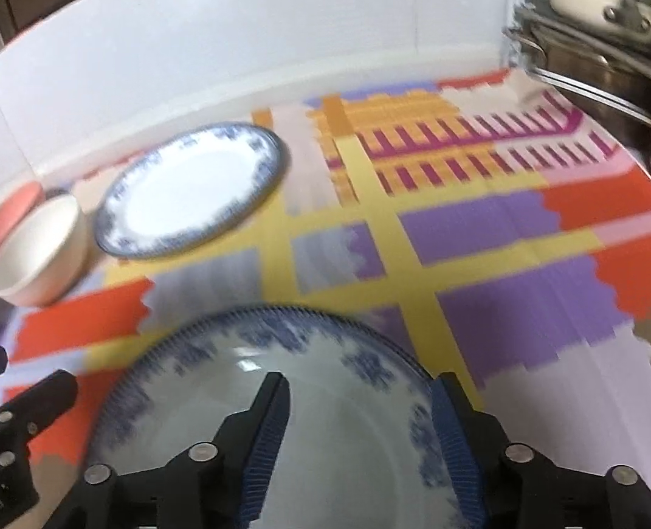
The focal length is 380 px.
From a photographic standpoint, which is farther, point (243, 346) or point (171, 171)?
point (171, 171)

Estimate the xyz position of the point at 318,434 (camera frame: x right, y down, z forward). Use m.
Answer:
(-0.005, 0.085, 0.175)

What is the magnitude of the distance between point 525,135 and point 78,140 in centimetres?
56.7

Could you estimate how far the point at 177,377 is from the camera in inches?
7.89

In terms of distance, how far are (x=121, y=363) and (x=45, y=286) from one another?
117 mm

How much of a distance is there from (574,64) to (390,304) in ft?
1.150

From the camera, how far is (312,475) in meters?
0.162

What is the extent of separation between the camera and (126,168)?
1.385ft

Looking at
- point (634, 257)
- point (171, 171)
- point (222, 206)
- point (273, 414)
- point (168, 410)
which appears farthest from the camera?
point (171, 171)

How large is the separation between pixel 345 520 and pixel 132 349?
19.0cm

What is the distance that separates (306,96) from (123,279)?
0.305 m

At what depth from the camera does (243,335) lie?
211mm

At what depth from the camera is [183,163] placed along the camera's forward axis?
0.401 metres

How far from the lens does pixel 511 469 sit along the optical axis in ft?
0.212

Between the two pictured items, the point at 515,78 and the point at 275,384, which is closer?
the point at 275,384

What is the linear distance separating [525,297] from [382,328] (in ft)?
0.324

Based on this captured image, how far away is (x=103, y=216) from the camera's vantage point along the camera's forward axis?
353mm

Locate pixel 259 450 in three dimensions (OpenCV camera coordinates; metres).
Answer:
(-0.017, 0.045, 0.083)

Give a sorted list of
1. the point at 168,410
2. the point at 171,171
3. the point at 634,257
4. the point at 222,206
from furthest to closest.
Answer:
the point at 171,171 → the point at 222,206 → the point at 634,257 → the point at 168,410

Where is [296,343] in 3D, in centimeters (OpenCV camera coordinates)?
(-1.6, 4.3, 20.4)

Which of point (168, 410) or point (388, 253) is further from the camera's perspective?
point (388, 253)

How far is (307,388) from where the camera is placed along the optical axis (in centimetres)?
19.1

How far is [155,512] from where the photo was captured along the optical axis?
63mm
